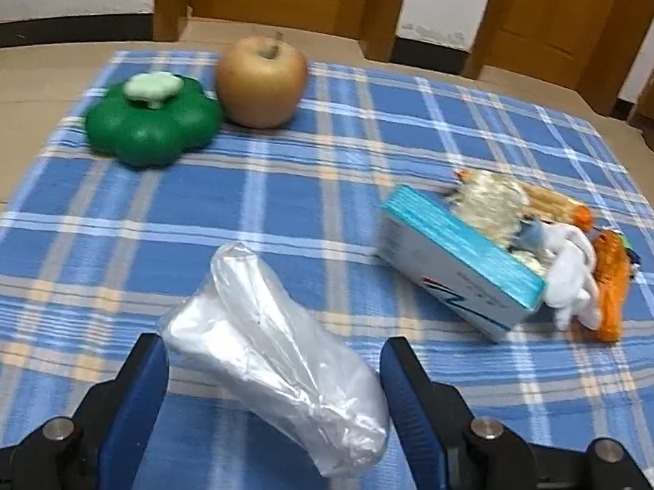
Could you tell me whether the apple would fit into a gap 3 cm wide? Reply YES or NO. NO.
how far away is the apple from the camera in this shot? 28.0 cm.
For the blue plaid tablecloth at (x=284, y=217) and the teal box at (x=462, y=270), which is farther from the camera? The blue plaid tablecloth.
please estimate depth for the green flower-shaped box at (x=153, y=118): 26.9 cm.
